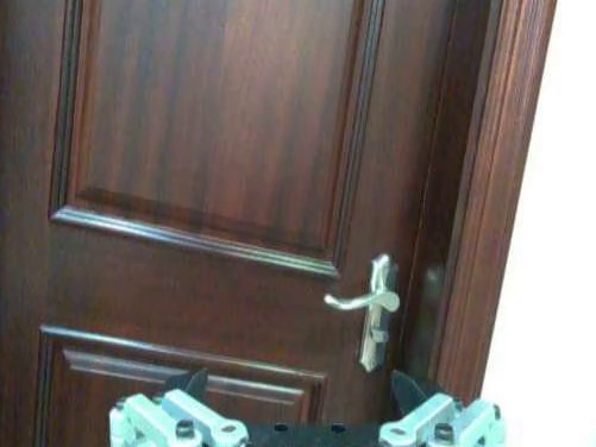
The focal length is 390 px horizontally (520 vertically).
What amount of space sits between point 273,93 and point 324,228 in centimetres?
17.1

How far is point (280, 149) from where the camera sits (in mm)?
582

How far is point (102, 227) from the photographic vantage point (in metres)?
0.542

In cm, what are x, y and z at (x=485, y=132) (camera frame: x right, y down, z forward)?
(24.2, -8.8, 51.8)

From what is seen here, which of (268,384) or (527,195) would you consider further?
(268,384)

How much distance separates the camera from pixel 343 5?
22.75 inches

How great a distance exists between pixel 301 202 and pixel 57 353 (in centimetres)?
39.7

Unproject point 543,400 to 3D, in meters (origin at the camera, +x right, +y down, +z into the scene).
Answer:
(0.360, 0.196, 0.575)

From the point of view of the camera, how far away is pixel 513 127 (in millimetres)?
512

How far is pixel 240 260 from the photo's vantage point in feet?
1.929

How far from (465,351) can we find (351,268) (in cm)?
18.7

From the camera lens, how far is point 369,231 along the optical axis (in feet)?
2.026

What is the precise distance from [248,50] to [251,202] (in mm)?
163

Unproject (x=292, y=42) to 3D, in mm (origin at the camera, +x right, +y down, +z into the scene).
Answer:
(-10, -196, 570)

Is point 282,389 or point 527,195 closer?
point 527,195

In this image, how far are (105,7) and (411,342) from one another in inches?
22.26

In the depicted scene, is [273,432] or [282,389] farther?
[282,389]

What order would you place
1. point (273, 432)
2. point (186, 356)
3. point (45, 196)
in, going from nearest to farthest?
1. point (273, 432)
2. point (45, 196)
3. point (186, 356)

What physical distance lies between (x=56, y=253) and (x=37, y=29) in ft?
0.738

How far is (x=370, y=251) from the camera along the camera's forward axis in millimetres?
622

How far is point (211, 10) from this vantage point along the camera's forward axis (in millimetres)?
545

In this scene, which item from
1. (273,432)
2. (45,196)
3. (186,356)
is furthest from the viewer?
(186,356)

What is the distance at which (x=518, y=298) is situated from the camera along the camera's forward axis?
1.832 ft
